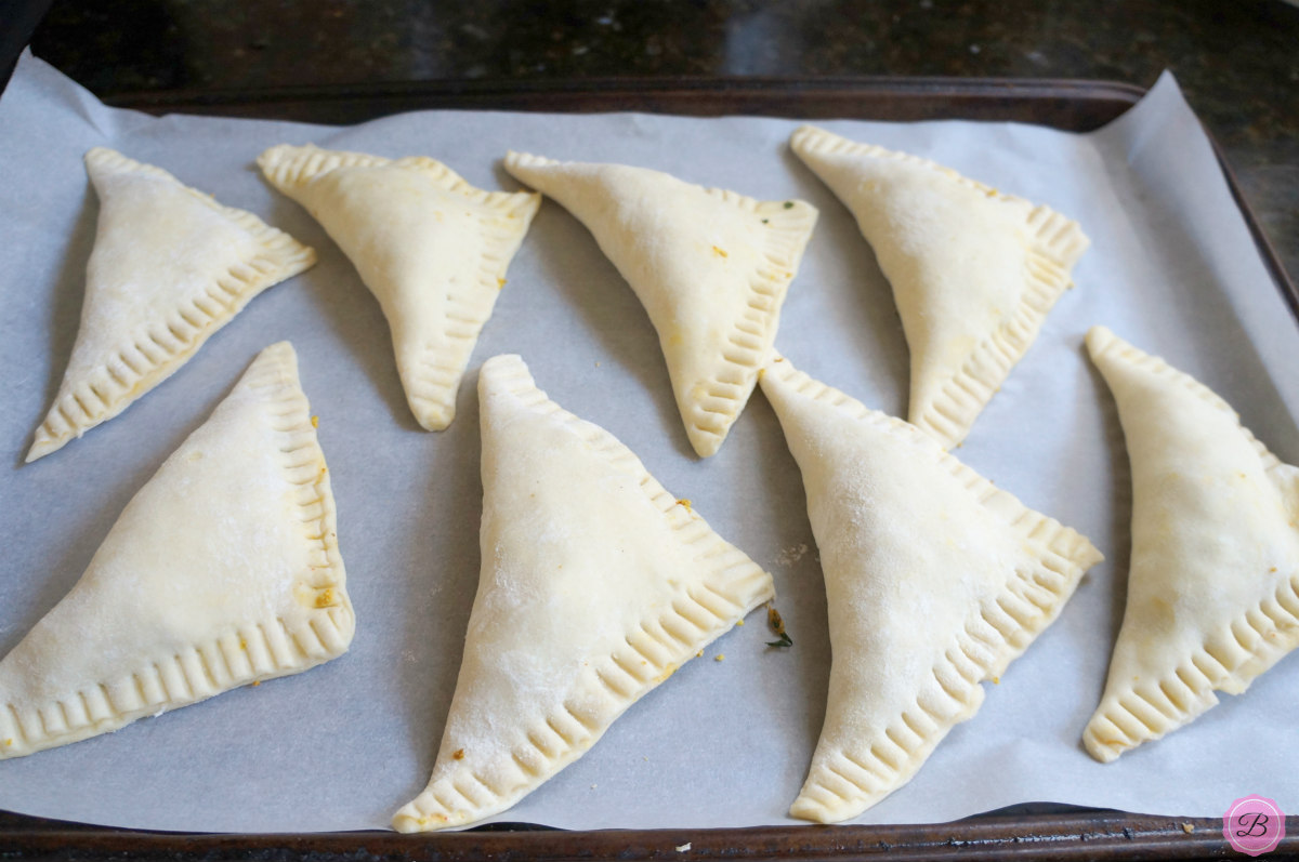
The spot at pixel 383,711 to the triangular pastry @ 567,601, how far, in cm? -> 6.5 cm
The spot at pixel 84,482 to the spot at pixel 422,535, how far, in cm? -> 11.7 cm
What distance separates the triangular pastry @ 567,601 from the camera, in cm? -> 36.2 cm
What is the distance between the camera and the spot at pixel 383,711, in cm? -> 36.2 cm
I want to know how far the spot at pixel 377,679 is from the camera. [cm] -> 36.8 cm
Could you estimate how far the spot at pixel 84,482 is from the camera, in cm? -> 40.3 cm
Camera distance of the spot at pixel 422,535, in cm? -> 39.7 cm
